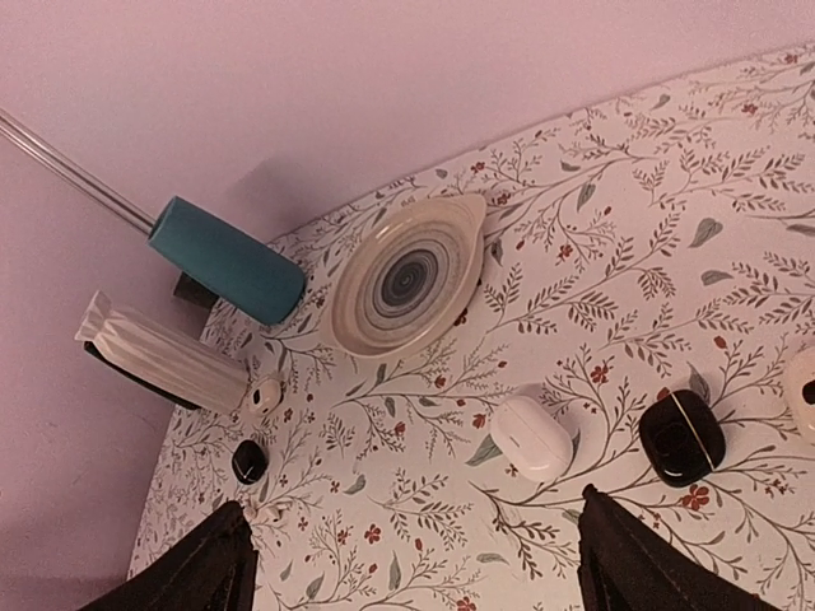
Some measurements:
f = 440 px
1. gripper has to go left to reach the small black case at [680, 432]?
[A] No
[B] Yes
A
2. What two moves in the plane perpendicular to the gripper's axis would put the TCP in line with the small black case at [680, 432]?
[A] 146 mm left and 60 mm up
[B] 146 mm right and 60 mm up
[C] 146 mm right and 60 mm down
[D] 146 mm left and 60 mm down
C
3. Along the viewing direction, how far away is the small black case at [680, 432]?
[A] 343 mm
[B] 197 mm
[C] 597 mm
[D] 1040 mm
B
